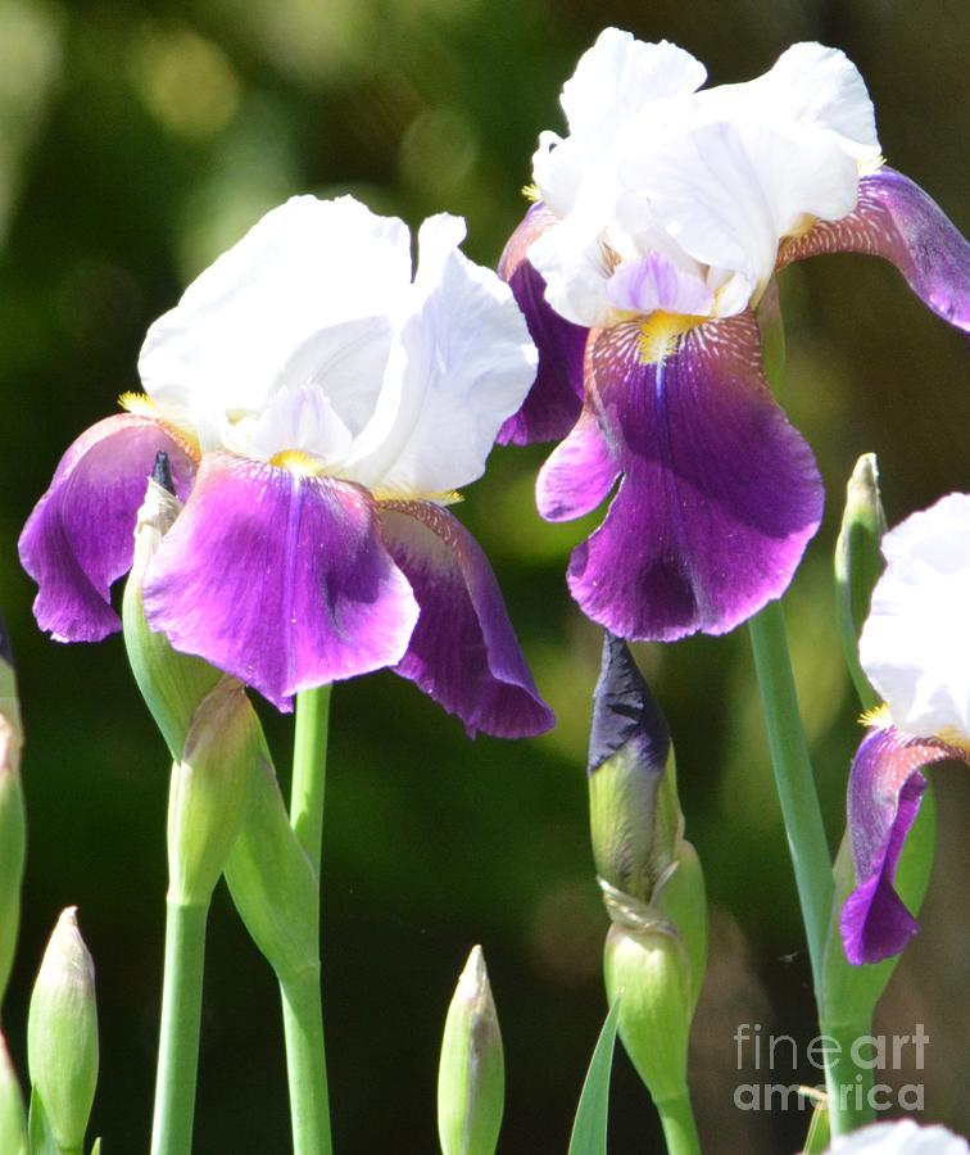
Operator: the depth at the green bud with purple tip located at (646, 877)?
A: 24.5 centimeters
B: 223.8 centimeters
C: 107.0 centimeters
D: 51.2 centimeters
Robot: D
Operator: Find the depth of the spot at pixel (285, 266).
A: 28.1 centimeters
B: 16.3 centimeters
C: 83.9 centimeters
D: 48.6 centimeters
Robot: D
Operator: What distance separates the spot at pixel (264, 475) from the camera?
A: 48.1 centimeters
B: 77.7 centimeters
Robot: A
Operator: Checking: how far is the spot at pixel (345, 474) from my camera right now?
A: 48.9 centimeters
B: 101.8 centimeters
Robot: A
